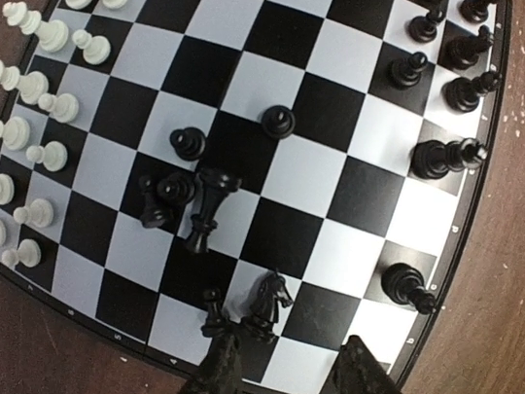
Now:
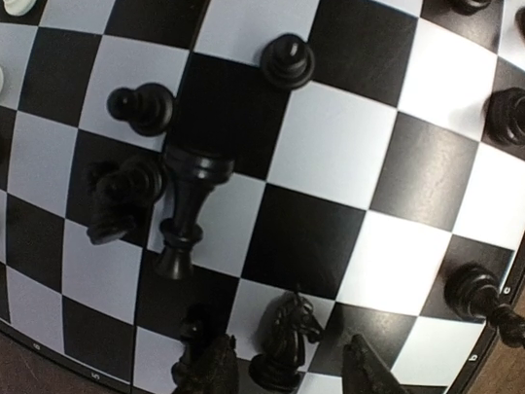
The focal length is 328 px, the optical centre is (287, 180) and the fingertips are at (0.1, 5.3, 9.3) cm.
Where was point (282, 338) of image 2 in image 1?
[264, 301]
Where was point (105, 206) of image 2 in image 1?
[154, 202]
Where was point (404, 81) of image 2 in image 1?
[353, 135]
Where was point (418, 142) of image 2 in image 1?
[361, 176]
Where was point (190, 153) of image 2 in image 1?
[215, 171]
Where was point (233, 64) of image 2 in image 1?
[244, 120]
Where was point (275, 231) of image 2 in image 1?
[264, 228]
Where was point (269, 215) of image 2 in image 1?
[261, 218]
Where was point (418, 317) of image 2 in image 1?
[362, 299]
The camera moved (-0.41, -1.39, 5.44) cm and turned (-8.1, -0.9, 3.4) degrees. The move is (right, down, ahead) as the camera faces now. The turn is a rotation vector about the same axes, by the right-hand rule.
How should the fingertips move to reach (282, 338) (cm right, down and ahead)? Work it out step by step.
Same point in image 1: (264, 301)
Lens distortion: large, but it has little effect on this depth
Corrected for the turn = (264, 301) rotated by (8.1, 0.9, -3.4) degrees = (276, 251)
Parallax in y = 251 - 338 = -87 px
Pixels from centre = 251 - 180 = 71 px
Depth = (focal length * move down - pixels from centre * move ahead) / parallax = (328 * (-1.39) - 71 * 5.44) / (-87) = (-455.92 - 386.24) / (-87) = -842.16 / (-87) = 9.7 cm
Right of the camera ~ -0.2 cm
Down from the camera ~ 5.0 cm
From the fingertips = (right, down, depth) - fingertips = (-0.2, 5.0, 9.7) - (0.1, 5.3, 9.3) = (-0.3, -0.3, 0.4) cm
Between the fingers? yes
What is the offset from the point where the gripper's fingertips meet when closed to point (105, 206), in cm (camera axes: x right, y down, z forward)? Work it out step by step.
Same point in image 1: (154, 202)
Lens distortion: too large to triangulate
Depth ~ 8.5 cm
Right of the camera ~ -5.3 cm
Down from the camera ~ 0.7 cm
From the fingertips = (right, down, depth) - fingertips = (-5.3, 0.7, 8.5) - (0.1, 5.3, 9.3) = (-5.4, -4.6, -0.8) cm
Between the fingers? no
